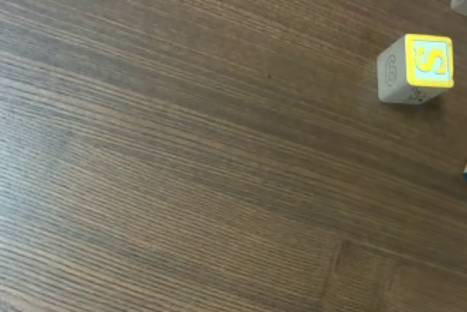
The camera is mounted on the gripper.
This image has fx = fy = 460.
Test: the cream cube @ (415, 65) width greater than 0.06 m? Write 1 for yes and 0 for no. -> 0
